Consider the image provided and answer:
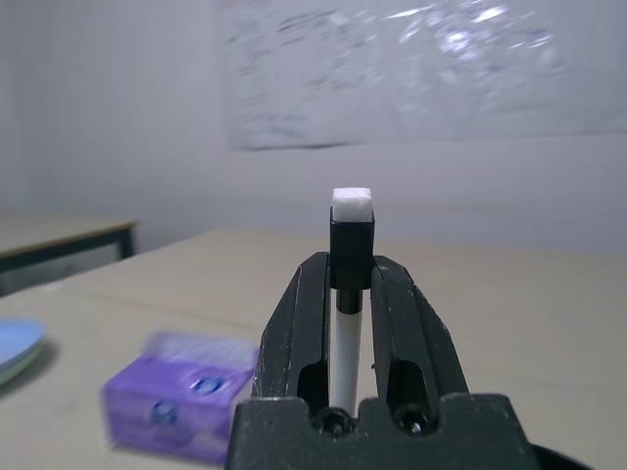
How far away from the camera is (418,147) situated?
1400 millimetres

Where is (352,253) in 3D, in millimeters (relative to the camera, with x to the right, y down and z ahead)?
(14, 6, 122)

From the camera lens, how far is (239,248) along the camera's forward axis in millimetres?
1118

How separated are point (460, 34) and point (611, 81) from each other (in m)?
0.472

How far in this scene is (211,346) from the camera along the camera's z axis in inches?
14.94

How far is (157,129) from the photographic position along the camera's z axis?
1862mm

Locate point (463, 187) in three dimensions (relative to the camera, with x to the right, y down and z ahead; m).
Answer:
(0.551, -0.167, 1.367)

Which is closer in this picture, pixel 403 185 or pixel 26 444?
pixel 26 444

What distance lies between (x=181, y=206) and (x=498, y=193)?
1.409 m

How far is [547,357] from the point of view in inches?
19.51

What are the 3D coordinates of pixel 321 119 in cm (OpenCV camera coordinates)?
(5.1, -45.3, 152.2)

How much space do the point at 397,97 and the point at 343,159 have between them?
0.987 ft

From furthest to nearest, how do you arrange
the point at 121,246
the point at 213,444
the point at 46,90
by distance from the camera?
the point at 46,90 > the point at 121,246 > the point at 213,444

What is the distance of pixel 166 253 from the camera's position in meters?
1.073

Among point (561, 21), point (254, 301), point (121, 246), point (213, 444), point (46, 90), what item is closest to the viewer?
point (213, 444)

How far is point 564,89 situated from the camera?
119.9 cm

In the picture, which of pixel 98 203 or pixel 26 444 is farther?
pixel 98 203

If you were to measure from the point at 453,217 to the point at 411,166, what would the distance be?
9.43 inches

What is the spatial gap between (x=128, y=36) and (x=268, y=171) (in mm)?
964

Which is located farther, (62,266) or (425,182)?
(62,266)

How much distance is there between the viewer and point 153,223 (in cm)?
200.7

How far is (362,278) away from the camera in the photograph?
12.4 cm

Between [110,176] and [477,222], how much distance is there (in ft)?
5.997
